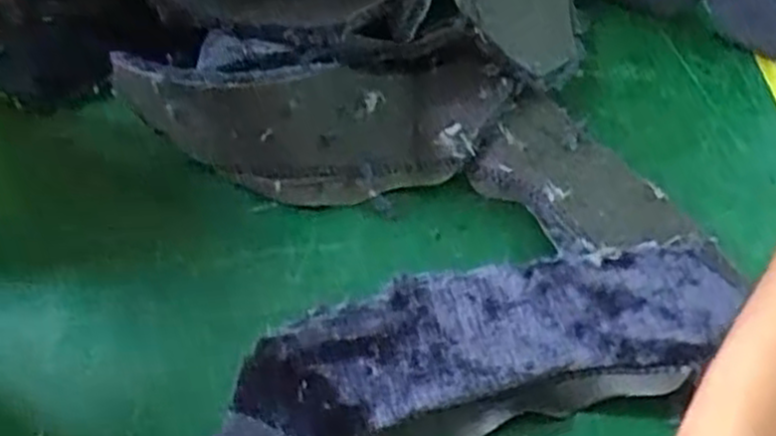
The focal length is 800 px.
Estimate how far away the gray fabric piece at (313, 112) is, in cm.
56.8
